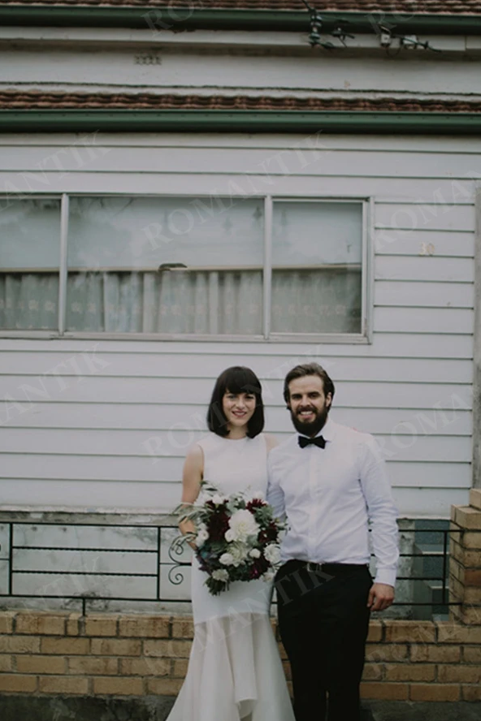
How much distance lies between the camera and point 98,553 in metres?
6.41

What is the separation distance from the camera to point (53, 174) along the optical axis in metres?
6.57

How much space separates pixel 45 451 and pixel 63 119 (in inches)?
103

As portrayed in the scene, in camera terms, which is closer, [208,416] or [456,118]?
[208,416]

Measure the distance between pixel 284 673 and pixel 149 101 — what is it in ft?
15.2

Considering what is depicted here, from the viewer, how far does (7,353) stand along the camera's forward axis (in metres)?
6.45

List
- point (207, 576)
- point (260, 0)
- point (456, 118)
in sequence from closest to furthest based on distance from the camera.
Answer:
point (207, 576)
point (456, 118)
point (260, 0)

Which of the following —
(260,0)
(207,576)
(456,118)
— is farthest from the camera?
(260,0)

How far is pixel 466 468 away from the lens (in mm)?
6298

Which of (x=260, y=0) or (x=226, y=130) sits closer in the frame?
(x=226, y=130)

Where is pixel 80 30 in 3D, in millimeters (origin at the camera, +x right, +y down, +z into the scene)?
(-1391, -2871, 7083)

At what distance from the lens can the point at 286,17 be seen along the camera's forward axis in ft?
22.8

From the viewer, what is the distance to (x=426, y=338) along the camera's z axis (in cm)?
640

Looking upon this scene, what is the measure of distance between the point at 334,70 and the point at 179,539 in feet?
16.2

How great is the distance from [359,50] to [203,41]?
4.49 feet

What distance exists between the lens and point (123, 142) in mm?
6542

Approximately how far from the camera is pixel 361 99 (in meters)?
6.79

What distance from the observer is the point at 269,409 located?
6383 mm

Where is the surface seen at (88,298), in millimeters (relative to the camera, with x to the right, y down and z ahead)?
(-1251, -511, 6603)

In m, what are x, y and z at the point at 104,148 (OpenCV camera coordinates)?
(-1.11, -1.72, 6.56)

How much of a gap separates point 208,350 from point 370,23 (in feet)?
10.1

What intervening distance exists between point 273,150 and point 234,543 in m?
4.01
